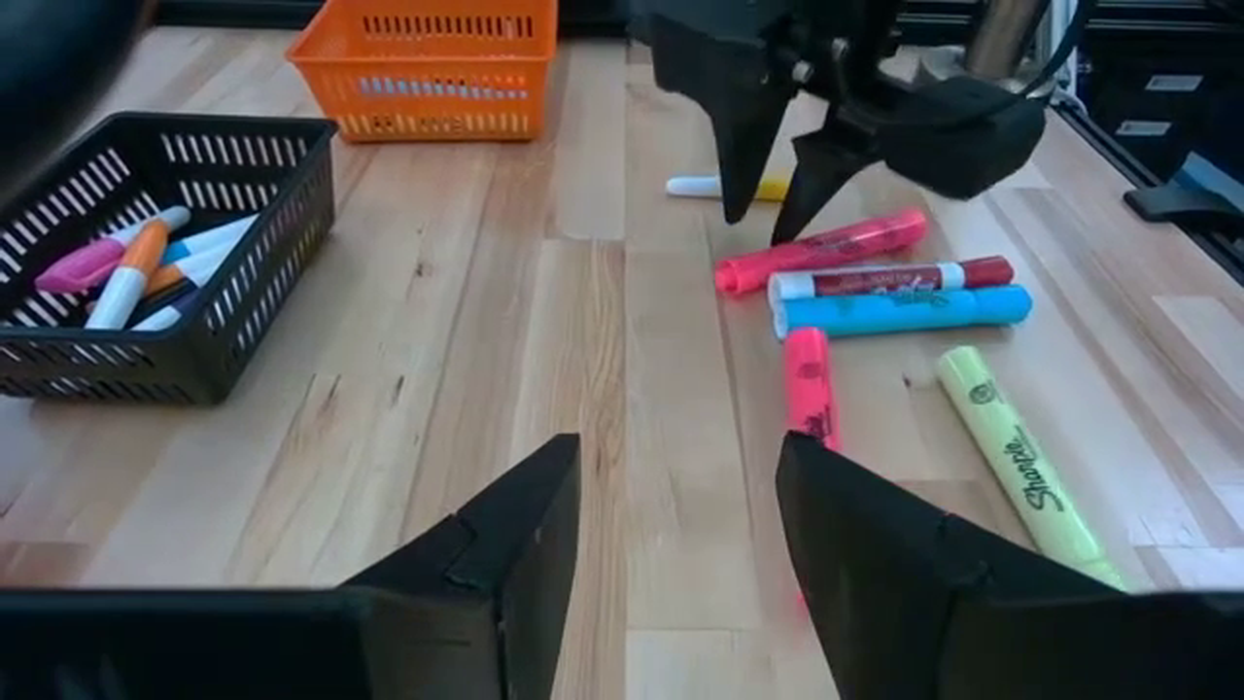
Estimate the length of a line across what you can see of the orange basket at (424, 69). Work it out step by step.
Actual size ≈ 14.0 cm
Edges: (300, 70), (547, 70)
Size in pixels = 547 − 300 = 247 px
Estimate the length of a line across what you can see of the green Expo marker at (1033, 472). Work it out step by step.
Actual size ≈ 1.9 cm
Edges: (1005, 490), (1050, 463)
Size in pixels = √((1050 − 1005)² + (490 − 463)²) = 52 px
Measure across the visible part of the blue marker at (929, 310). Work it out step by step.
Actual size ≈ 12.1 cm
Edges: (774, 321), (1031, 303)
Size in pixels = √((1031 − 774)² + (321 − 303)²) = 258 px
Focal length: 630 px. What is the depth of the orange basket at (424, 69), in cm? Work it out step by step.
Distance from the camera = focal length × actual size / size in pixels = 630 × 14.0 / 247 = 35.7 cm
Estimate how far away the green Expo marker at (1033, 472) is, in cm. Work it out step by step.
Distance from the camera = focal length × actual size / size in pixels = 630 × 1.9 / 52 = 23.0 cm
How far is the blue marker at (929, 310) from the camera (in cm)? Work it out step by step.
Distance from the camera = focal length × actual size / size in pixels = 630 × 12.1 / 258 = 29.5 cm
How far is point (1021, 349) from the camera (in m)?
0.284
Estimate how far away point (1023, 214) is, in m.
0.362
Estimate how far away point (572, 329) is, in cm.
28.4
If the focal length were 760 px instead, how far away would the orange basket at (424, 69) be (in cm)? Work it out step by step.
Distance from the camera = focal length × actual size / size in pixels = 760 × 14.0 / 247 = 43.1 cm
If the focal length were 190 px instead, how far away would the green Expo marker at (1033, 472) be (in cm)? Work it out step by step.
Distance from the camera = focal length × actual size / size in pixels = 190 × 1.9 / 52 = 6.9 cm
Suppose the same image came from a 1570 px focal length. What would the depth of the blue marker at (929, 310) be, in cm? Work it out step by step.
Distance from the camera = focal length × actual size / size in pixels = 1570 × 12.1 / 258 = 73.6 cm
